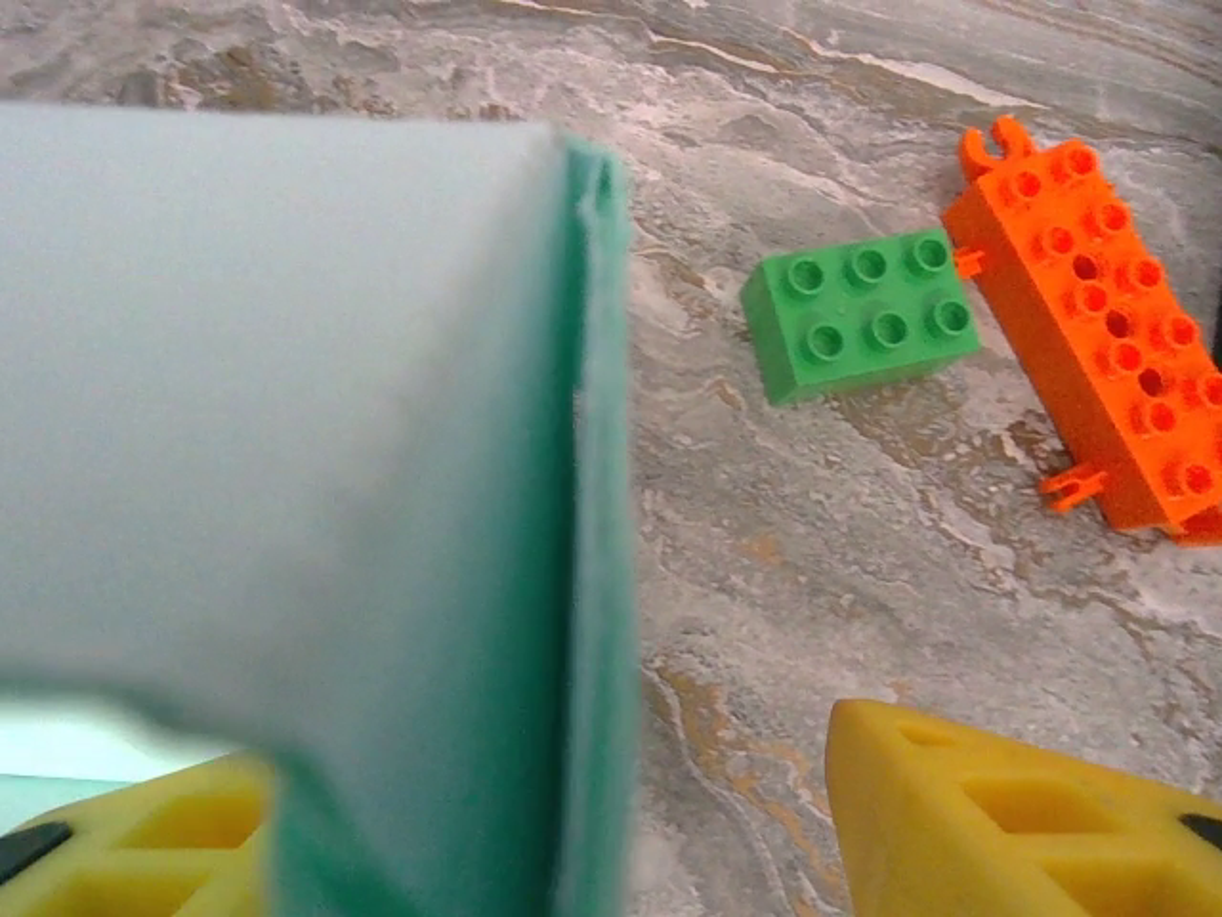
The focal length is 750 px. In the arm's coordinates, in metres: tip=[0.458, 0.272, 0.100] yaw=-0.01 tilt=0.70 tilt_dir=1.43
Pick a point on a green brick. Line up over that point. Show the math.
Green brick: at (869, 316)
Where the gripper would land: (583, 701)
Gap right in the image ≈ 0.066 m
Gap up in the image ≈ 0.087 m
Image right, in the arm's axes = (cos(yaw), sin(yaw)) = (cos(-0.01), sin(-0.01)) = (1.000, -0.010)
Image up, in the arm's axes = (-sin(yaw), cos(yaw)) = (0.010, 1.000)
Move = gap right · image right + gap up · image up = 0.066 · (1.000, -0.010) + 0.087 · (0.010, 1.000) = (0.067, 0.086) m
Goal = tip + move = (0.458, 0.272) + (0.067, 0.086) = (0.525, 0.358) m
Length of the move = √(0.067² + 0.086²) = 0.109 m
Lined up before moving (within 0.02 m)? 0.109 ≥ 0.02, so no
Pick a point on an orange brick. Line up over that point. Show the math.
Orange brick: at (1098, 325)
Where the gripper would land: (583, 701)
Gap right in the image ≈ 0.125 m
Gap up in the image ≈ 0.086 m
Image right, in the arm's axes = (cos(yaw), sin(yaw)) = (cos(-0.01), sin(-0.01)) = (1.000, -0.010)
Image up, in the arm's axes = (-sin(yaw), cos(yaw)) = (0.010, 1.000)
Move = gap right · image right + gap up · image up = 0.125 · (1.000, -0.010) + 0.086 · (0.010, 1.000) = (0.126, 0.085) m
Goal = tip + move = (0.458, 0.272) + (0.126, 0.085) = (0.584, 0.357) m
Length of the move = √(0.126² + 0.085²) = 0.152 m
Lined up before moving (within 0.02 m)? 0.152 ≥ 0.02, so no
